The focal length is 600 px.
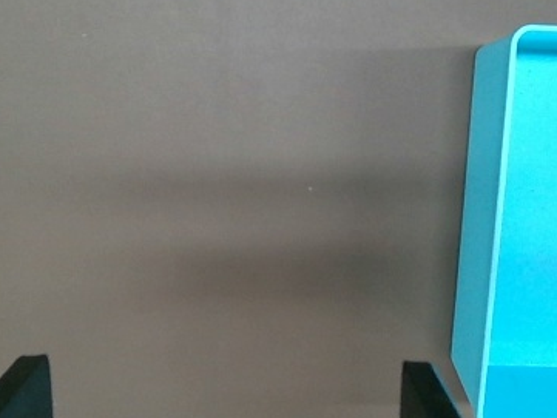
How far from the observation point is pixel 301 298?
565 millimetres

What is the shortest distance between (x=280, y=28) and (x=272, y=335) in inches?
11.12

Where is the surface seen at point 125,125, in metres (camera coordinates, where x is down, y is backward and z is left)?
(-0.074, -0.524, 0.136)

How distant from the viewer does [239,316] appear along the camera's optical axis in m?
0.568

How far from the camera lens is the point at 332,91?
521 millimetres

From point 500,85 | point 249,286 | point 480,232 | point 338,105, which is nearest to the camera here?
point 500,85

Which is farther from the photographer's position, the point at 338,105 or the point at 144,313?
the point at 144,313

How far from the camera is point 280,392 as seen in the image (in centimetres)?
58.6

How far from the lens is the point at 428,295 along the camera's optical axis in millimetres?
567

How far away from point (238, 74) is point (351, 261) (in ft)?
0.652

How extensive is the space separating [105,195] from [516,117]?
1.230 ft

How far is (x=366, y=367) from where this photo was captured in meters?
0.582

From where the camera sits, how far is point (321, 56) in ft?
1.687

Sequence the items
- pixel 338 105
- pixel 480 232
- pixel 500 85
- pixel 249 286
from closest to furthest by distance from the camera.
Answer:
1. pixel 500 85
2. pixel 480 232
3. pixel 338 105
4. pixel 249 286

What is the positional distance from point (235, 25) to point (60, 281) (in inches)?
11.17

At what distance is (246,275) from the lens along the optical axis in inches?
21.99

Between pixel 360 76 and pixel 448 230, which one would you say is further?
pixel 448 230

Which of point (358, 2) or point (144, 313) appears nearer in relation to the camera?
point (358, 2)

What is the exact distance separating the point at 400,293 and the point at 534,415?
147 mm

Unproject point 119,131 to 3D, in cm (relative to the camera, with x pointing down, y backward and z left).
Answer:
(-6.9, -52.6, 14.2)

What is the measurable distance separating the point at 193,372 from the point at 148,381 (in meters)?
0.044

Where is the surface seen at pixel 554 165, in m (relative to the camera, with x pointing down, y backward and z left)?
(-0.039, -0.541, -0.250)

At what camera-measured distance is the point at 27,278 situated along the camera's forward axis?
0.555m
